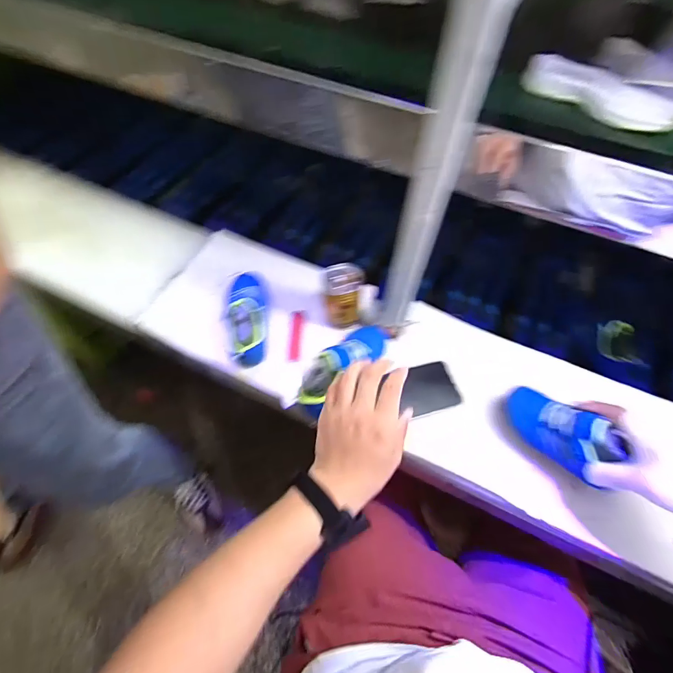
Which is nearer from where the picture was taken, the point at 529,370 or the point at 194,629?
the point at 194,629

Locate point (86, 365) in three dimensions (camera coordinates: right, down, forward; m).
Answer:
(-0.810, 0.092, 1.231)

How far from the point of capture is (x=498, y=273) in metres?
0.841

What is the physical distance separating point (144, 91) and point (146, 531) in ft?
3.641

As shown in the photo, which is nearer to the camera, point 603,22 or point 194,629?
point 194,629

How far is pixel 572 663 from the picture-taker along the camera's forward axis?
478mm

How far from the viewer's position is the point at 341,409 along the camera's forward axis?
410mm

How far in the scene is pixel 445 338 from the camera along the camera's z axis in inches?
25.22

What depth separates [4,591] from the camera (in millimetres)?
999

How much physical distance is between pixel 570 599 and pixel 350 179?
92.1cm

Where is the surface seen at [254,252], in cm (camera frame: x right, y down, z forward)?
(-15.3, -15.6, 71.5)

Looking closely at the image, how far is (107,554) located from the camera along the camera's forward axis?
3.469ft

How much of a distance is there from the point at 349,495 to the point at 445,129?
0.357 meters

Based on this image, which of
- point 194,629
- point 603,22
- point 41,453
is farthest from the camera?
point 603,22

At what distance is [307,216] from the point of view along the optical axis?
0.980m

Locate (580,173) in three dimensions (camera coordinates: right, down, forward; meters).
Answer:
(0.487, -0.326, 0.772)

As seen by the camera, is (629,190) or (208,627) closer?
(208,627)

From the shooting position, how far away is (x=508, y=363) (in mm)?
620

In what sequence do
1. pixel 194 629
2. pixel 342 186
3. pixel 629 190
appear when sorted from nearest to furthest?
pixel 194 629 → pixel 629 190 → pixel 342 186

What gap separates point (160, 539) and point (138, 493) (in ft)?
0.490

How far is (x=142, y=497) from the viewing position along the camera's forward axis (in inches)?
43.88

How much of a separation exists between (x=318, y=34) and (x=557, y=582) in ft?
2.892

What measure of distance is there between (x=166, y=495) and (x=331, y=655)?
0.845 m
